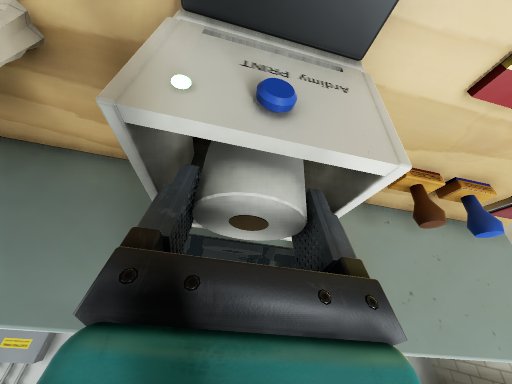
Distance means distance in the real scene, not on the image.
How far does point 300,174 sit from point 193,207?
6.4 cm

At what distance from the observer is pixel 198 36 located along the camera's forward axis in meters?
0.10

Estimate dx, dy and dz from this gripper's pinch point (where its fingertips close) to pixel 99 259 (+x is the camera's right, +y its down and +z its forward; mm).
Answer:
(-163, 67, 71)

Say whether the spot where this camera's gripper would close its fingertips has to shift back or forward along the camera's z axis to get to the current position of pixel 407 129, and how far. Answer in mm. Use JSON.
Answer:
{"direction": "forward", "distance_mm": 62}

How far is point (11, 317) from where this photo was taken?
0.551 feet

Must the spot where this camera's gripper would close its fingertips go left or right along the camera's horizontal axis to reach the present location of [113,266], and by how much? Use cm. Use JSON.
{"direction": "left", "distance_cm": 3.7}

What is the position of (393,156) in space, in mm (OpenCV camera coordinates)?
(61, -16, 84)

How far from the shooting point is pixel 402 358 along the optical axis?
5.5 centimetres

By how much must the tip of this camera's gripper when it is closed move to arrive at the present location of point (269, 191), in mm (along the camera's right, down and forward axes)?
(10, -5, -42)

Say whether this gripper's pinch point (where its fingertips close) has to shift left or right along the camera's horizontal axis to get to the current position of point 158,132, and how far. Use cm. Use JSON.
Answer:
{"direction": "left", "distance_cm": 5.0}

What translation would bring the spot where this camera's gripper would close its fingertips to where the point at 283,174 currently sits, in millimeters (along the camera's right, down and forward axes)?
(18, -14, -33)

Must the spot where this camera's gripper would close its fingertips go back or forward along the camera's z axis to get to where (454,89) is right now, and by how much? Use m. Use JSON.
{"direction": "forward", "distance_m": 0.026}

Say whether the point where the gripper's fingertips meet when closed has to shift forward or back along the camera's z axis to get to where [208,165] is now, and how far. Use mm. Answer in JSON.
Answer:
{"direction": "back", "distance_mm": 22}

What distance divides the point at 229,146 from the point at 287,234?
69mm

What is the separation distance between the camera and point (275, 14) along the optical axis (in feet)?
0.36

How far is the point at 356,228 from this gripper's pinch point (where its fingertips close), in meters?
0.23

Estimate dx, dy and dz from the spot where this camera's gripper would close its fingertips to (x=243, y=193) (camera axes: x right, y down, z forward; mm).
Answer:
(-2, -4, -44)

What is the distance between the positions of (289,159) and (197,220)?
6.7 centimetres

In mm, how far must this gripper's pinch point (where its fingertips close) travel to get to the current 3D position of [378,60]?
143

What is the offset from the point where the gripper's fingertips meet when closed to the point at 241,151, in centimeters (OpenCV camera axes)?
(-0.4, -2.6, -3.0)
